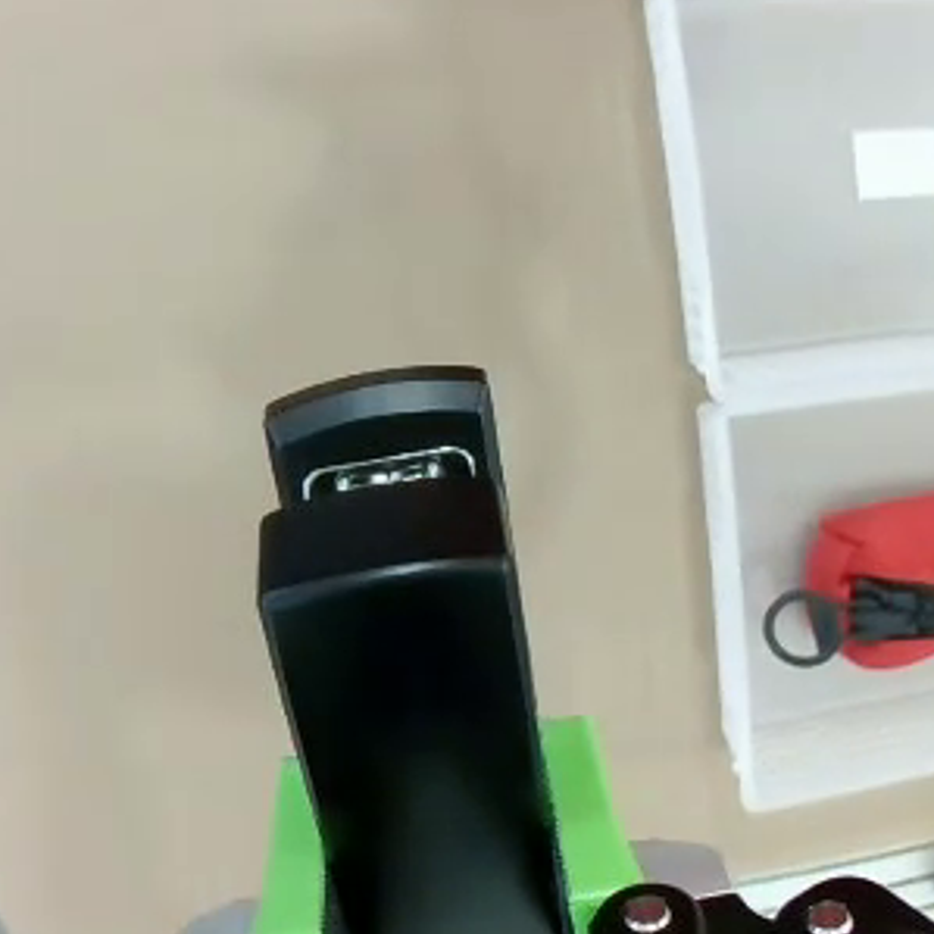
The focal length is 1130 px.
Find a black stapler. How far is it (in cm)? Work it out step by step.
Location: (404, 748)
Opposite edges: (304, 771), (539, 734)
Span in the image = √((539 - 304)² + (771 - 734)²) = 238 px
True span ≈ 2.6 cm
Distance = focal length · true span / span in the image = 1130 · 2.6 / 238 = 12.3 cm
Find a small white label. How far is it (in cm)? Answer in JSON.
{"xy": [904, 163], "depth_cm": 57.8}
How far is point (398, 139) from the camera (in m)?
0.537
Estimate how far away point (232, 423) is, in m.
0.551
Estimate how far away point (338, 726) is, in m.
0.121
